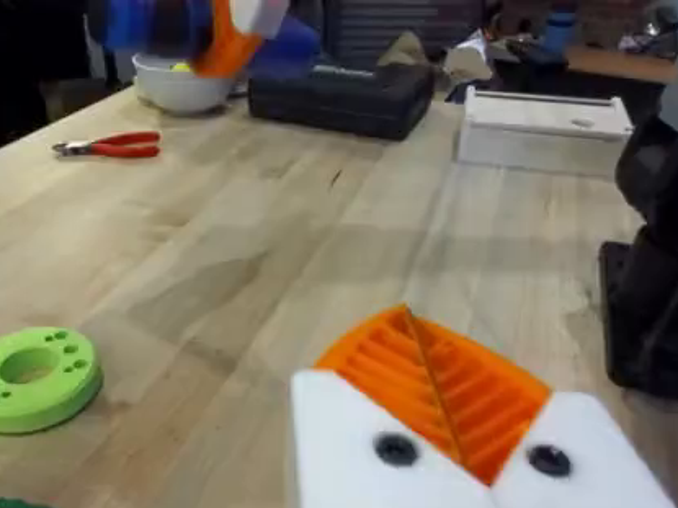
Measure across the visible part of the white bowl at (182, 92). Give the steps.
True span ≈ 12.6 cm
Edge pixels: (136, 74), (223, 102)
Apparent span = √((223 - 136)² + (102 - 74)²) = 91 px
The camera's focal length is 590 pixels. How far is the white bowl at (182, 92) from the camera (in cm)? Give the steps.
Distance = focal length × true span / apparent span = 590 × 12.6 / 91 = 81.7 cm
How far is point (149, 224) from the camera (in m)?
0.599
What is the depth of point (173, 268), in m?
0.531
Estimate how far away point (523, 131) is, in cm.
69.1
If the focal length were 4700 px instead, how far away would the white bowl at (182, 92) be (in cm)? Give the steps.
Distance = focal length × true span / apparent span = 4700 × 12.6 / 91 = 650.8 cm
